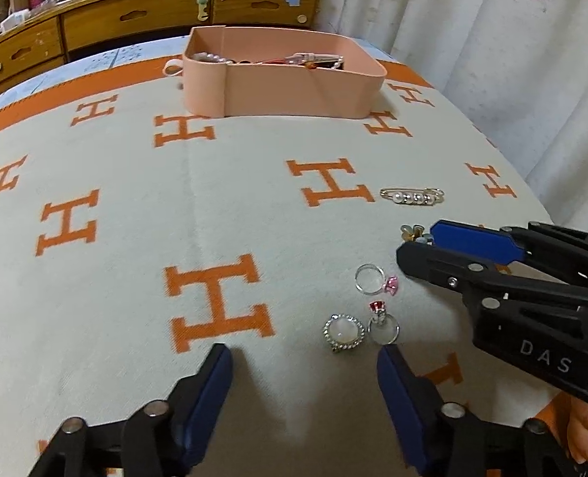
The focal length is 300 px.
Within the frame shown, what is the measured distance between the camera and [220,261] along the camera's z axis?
5.87 inches

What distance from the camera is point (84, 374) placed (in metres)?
0.10

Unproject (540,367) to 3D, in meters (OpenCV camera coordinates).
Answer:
(0.078, 0.038, 0.065)

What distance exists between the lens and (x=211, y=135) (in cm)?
21.0

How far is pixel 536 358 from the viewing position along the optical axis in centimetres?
6.7

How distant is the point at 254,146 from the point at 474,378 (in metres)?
0.20

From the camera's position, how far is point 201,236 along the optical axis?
0.512 feet

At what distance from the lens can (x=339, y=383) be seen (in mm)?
121

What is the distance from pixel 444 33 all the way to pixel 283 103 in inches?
18.96

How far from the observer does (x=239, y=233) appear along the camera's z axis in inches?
6.33

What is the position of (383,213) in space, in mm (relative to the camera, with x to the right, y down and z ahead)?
(56, -17, 187)

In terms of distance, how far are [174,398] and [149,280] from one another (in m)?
0.07

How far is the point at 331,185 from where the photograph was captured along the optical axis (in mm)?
193

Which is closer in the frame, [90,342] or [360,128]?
[90,342]

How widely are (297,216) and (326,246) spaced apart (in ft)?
0.08

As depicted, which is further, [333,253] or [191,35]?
[191,35]

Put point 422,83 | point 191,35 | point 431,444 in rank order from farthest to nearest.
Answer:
point 422,83 → point 191,35 → point 431,444

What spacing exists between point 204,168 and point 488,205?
224 millimetres

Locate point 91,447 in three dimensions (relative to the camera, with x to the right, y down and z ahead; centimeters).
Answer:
(-5.6, 5.3, 5.3)

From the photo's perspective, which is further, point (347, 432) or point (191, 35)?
point (191, 35)

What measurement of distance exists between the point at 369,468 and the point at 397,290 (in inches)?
3.63

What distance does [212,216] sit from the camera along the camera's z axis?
165 millimetres

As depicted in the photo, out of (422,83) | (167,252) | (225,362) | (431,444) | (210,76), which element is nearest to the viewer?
(431,444)
